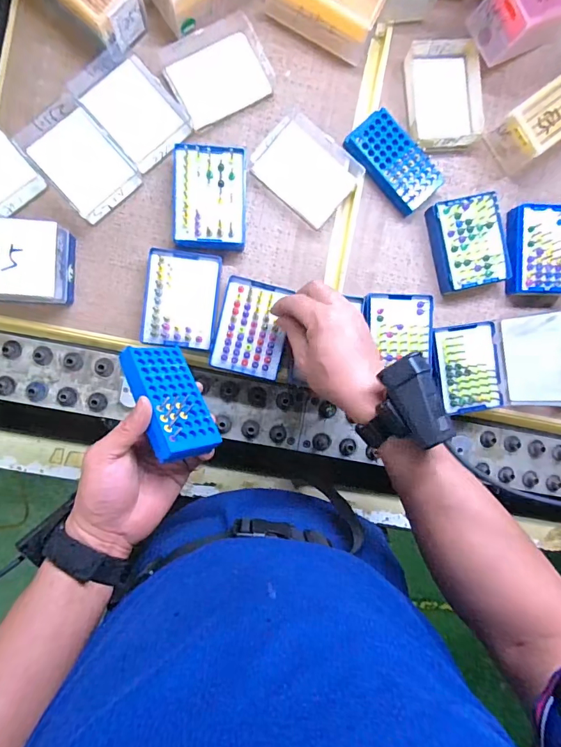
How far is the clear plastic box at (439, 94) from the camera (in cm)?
48.2
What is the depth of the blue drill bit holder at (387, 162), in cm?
47.3
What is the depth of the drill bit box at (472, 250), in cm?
48.2
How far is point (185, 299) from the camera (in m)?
0.44
